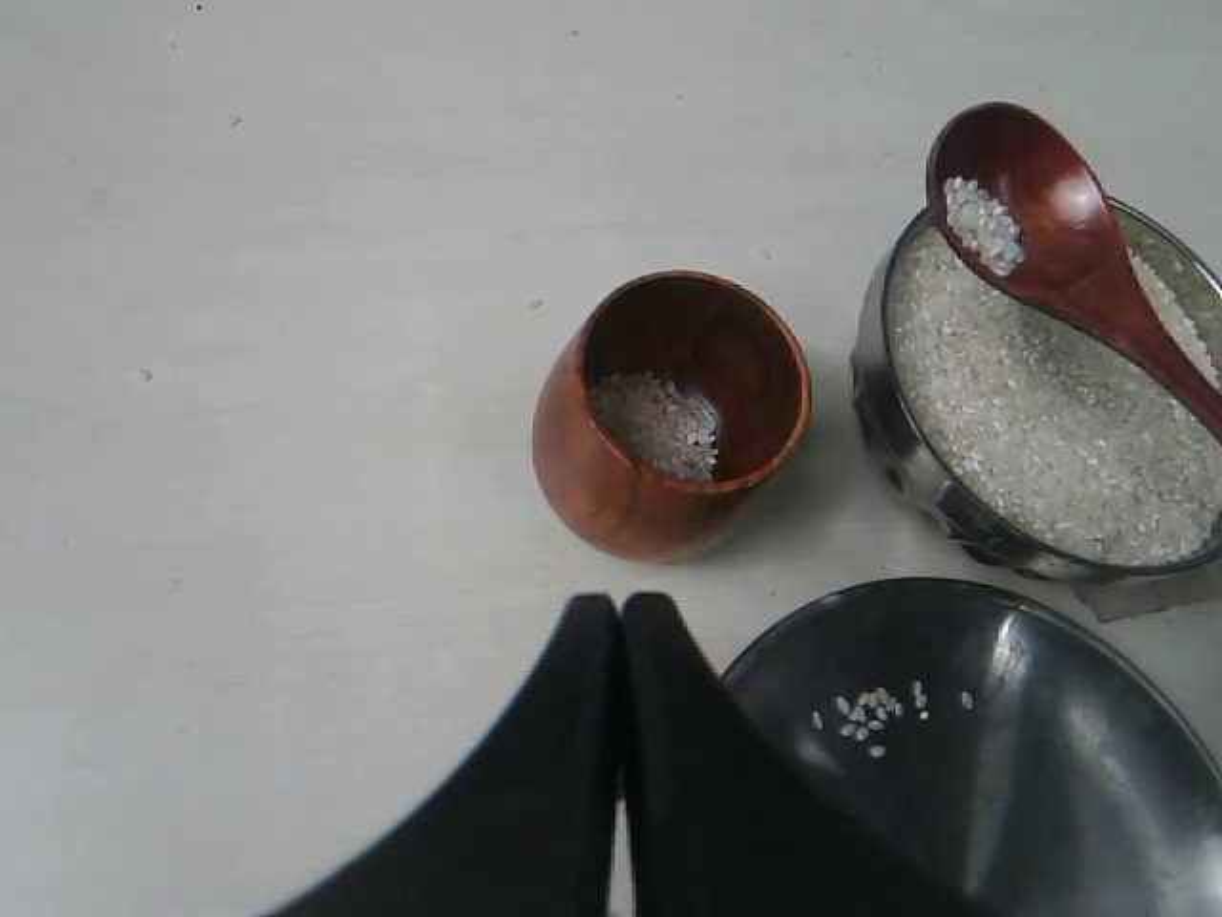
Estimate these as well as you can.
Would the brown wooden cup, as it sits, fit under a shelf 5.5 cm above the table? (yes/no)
No.
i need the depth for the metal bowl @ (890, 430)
Close to 28.5 cm.
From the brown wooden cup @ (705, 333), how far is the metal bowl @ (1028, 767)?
It comes to 17.5 cm.
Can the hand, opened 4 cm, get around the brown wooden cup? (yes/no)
No.
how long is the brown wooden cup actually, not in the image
8.6 cm end to end.
